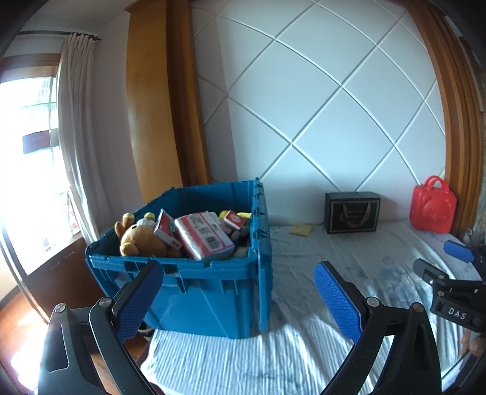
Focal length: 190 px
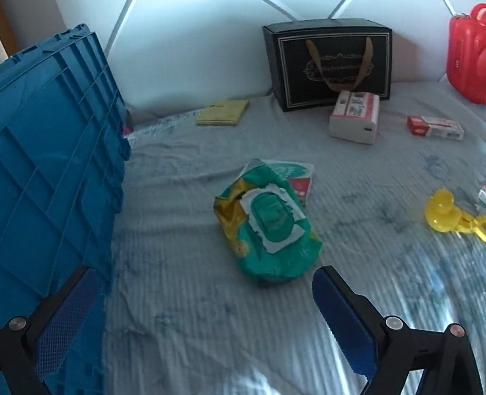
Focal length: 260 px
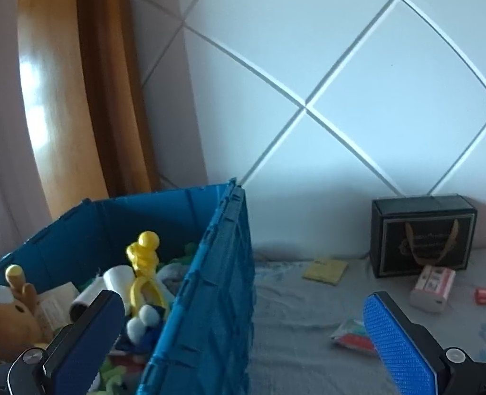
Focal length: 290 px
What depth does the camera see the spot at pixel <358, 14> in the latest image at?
60.8 cm.
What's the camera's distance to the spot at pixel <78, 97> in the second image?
25.4 cm.
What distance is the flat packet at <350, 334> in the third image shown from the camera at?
51.9 cm.
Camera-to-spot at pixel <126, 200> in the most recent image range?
69.2 cm.
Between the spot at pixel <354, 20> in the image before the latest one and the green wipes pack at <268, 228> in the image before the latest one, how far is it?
54.5 cm.
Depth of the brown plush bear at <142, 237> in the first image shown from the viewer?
36.3 cm.
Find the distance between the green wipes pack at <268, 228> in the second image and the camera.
31.5 cm.
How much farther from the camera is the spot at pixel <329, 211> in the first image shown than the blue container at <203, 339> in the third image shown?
59.9 cm.
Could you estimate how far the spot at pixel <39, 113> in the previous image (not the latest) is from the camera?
17.3 cm.
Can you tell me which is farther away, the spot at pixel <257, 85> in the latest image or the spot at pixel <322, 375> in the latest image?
The spot at pixel <257, 85> in the latest image.
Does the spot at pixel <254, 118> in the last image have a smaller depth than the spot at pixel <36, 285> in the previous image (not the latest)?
No.
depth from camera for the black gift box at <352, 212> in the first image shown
79.1 cm.
